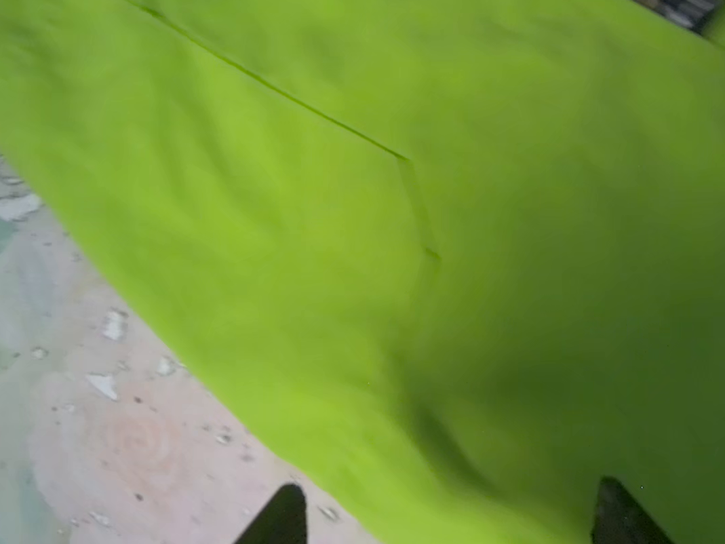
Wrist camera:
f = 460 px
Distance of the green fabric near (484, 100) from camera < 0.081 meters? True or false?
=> false
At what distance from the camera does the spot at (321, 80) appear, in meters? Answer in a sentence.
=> The spot at (321, 80) has a depth from the camera of 0.128 meters.
